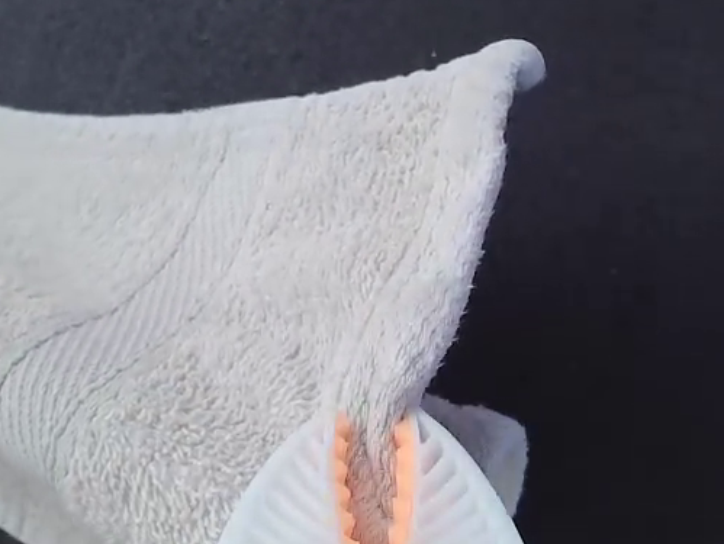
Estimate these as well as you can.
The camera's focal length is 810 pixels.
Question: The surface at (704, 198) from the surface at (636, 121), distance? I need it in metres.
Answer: approximately 0.029 m

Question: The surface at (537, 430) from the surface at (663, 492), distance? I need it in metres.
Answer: approximately 0.035 m

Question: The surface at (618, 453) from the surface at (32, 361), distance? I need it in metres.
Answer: approximately 0.150 m

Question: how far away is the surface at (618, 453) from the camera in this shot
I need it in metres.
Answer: approximately 0.177 m

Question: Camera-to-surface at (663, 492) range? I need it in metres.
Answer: approximately 0.171 m

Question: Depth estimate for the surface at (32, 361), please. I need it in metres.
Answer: approximately 0.195 m

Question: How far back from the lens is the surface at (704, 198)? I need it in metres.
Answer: approximately 0.191 m

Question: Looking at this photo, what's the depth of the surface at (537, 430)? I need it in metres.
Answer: approximately 0.184 m

